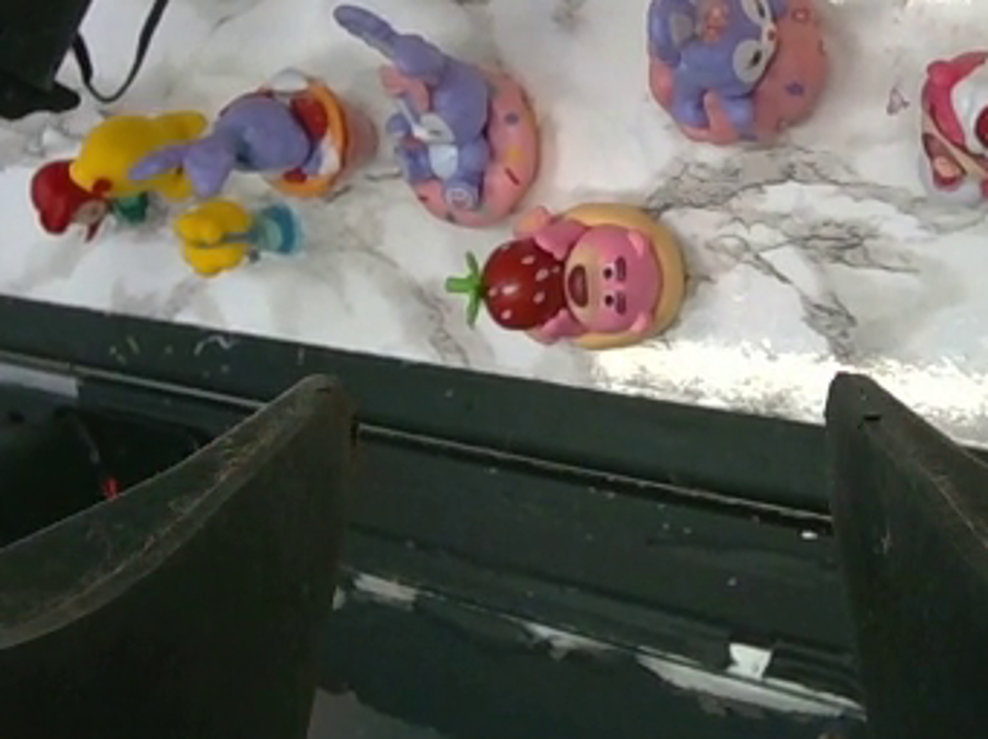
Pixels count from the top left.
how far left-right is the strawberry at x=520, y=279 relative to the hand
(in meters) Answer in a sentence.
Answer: The side-to-side move that centers the gripper on the strawberry at x=520, y=279 is 0.031 meters left.
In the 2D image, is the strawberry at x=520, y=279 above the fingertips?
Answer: Yep.
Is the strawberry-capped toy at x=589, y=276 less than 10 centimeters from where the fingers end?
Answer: nope
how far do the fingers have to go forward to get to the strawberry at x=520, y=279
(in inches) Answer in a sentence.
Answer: The approach-axis offset between the TCP and the strawberry at x=520, y=279 is 6.3 inches.
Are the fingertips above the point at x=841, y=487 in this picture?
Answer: Yep.
